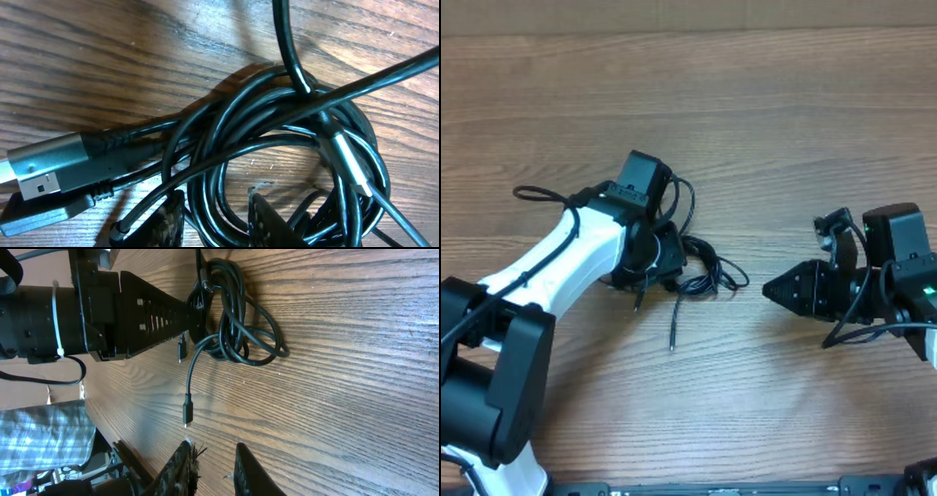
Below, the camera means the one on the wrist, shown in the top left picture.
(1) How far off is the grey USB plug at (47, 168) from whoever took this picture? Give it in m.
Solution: Roughly 0.074 metres.
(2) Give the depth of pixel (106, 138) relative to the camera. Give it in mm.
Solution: 85 millimetres, roughly.
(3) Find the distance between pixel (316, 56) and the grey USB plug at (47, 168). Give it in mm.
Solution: Roughly 115 millimetres in a straight line.
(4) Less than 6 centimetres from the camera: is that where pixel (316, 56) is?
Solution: no
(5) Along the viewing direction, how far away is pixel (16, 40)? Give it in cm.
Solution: It's about 7.1 centimetres away.
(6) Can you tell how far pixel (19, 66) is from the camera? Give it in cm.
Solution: It's roughly 7.4 centimetres from the lens.
